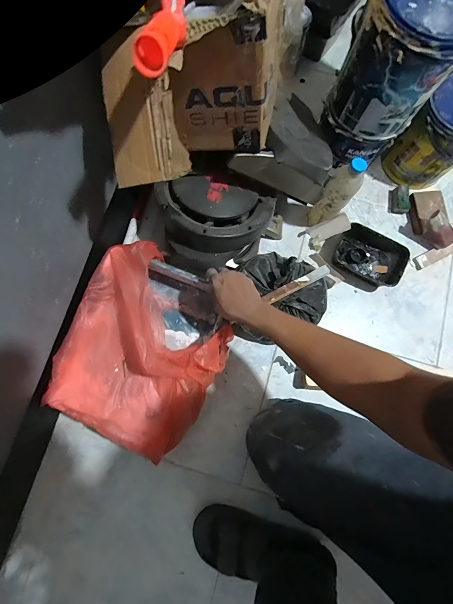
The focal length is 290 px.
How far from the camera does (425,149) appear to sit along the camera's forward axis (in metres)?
0.713

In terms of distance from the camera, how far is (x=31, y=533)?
628 millimetres

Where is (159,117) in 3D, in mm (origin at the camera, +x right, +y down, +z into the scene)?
(-88, -239, 375)

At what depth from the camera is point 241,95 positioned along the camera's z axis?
45.1 centimetres

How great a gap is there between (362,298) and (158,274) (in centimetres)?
52.4

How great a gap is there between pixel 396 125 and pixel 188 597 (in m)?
1.084

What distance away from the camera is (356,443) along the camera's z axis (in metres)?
0.470

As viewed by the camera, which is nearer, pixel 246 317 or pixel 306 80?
pixel 246 317

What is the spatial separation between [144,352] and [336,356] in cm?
34.4

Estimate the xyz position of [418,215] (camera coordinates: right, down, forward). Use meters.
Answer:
(0.508, -0.230, 0.794)

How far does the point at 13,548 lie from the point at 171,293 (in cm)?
65.8

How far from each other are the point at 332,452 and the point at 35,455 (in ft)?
2.087

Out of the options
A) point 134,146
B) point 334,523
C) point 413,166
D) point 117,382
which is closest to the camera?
point 134,146

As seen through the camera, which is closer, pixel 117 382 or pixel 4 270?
pixel 4 270

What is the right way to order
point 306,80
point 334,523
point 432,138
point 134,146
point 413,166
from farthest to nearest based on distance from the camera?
1. point 306,80
2. point 413,166
3. point 432,138
4. point 334,523
5. point 134,146

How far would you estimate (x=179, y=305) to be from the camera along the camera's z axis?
680 mm

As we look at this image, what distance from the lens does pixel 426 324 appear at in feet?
2.493

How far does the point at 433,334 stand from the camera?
753 mm

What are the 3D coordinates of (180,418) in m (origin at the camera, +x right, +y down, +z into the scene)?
(-0.098, 0.244, 0.603)

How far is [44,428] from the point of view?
0.667 metres

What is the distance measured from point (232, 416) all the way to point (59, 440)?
16.22 inches

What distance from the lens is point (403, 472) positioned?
0.422 m
